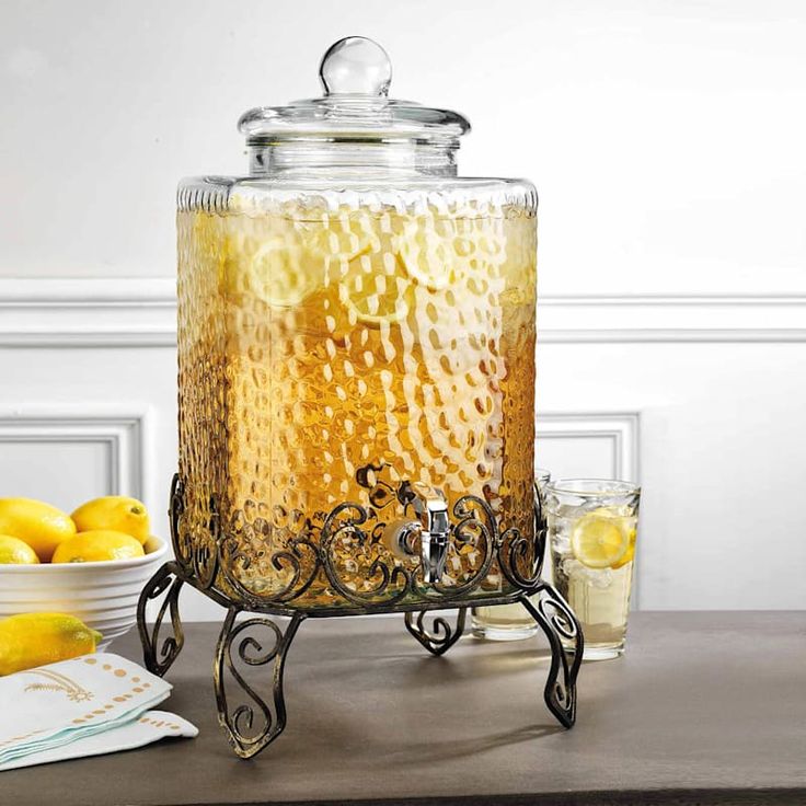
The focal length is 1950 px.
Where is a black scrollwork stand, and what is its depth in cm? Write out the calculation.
Position in the image: (350, 601)
Opposite edges: (137, 618), (554, 591)
Apparent span = √((554 - 137)² + (618 - 591)²) = 418 px
True span ≈ 31.5 cm
Depth = focal length · true span / apparent span = 1950 · 31.5 / 418 = 146.9 cm
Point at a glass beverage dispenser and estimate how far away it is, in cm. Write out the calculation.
Position in the image: (356, 377)
Opposite edges: (279, 727), (350, 37)
Apparent span = √((350 - 279)² + (727 - 37)²) = 694 px
True span ≈ 51.5 cm
Depth = focal length · true span / apparent span = 1950 · 51.5 / 694 = 144.7 cm
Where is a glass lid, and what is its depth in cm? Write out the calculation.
Position in the image: (354, 106)
Opposite edges: (242, 115), (461, 115)
Apparent span = 461 - 242 = 219 px
True span ≈ 16.6 cm
Depth = focal length · true span / apparent span = 1950 · 16.6 / 219 = 147.8 cm
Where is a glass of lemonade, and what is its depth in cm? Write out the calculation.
Position in the image: (594, 555)
Opposite edges: (587, 479), (605, 658)
Apparent span = √((605 - 587)² + (658 - 479)²) = 180 px
True span ≈ 15.6 cm
Depth = focal length · true span / apparent span = 1950 · 15.6 / 180 = 169.0 cm
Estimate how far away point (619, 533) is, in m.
1.662
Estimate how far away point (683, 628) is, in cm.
180.3
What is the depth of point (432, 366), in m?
1.455
